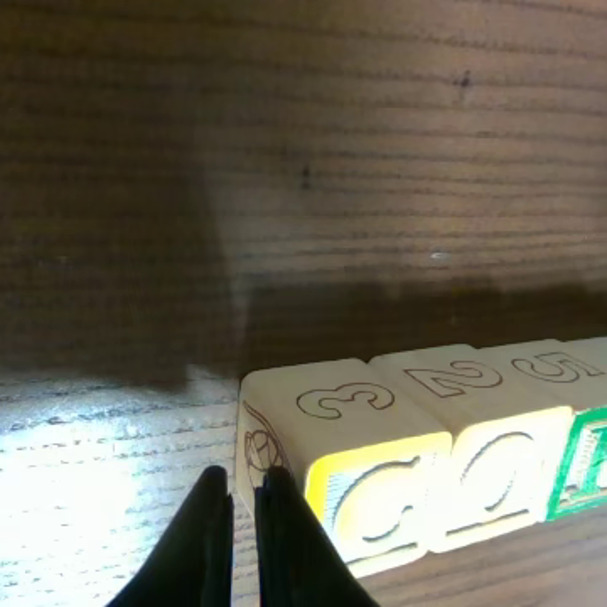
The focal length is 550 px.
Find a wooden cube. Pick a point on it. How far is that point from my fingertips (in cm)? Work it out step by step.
Where the fingertips would meet: at (234, 498), depth ≈ 9.5 cm
Wooden cube: at (327, 424), depth ≈ 9.7 cm
Ahead = object depth - fingertip depth = 9.7 - 9.5 = 0.2 cm
Right of the fingertips ≈ 1.6 cm
Down from the fingertips ≈ -1.3 cm
Total distance = sqrt(ahead^2 + right^2 + down^2) = sqrt(0.2^2 + 1.6^2 + (-1.3)^2) = 2.1 cm
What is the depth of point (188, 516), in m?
0.07
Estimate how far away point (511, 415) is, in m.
0.10
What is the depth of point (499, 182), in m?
0.12
